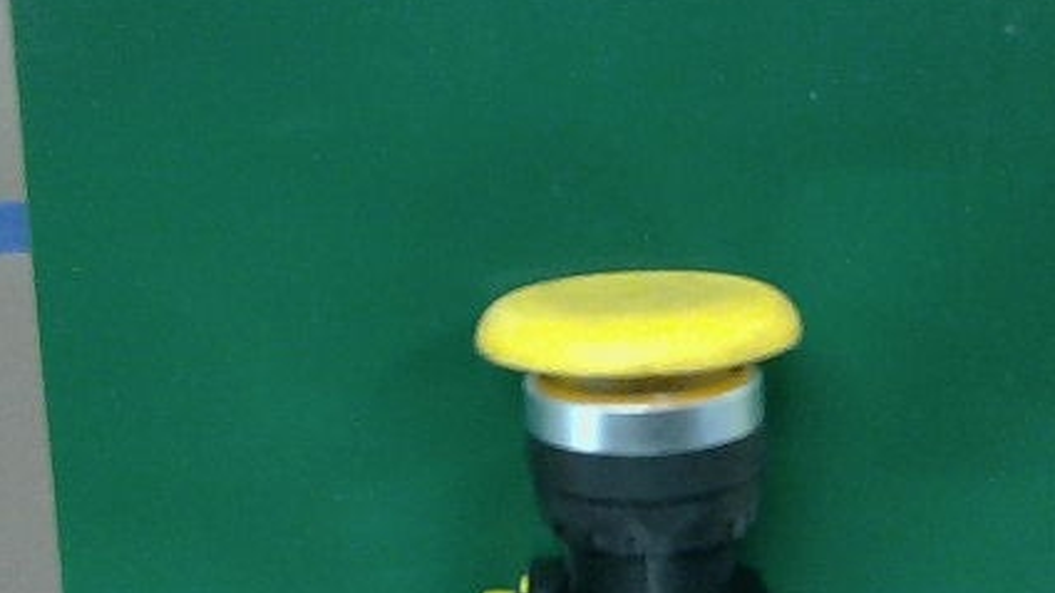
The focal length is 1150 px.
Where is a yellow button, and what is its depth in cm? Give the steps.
Location: (629, 321)
Edges: (480, 325), (800, 325)
Size in the image = 800 − 480 = 320 px
Actual size ≈ 3.9 cm
Depth = focal length × actual size / size in the image = 1150 × 3.9 / 320 = 14.0 cm
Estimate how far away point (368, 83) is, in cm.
15.1
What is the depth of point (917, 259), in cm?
15.4
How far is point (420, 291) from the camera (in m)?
0.154
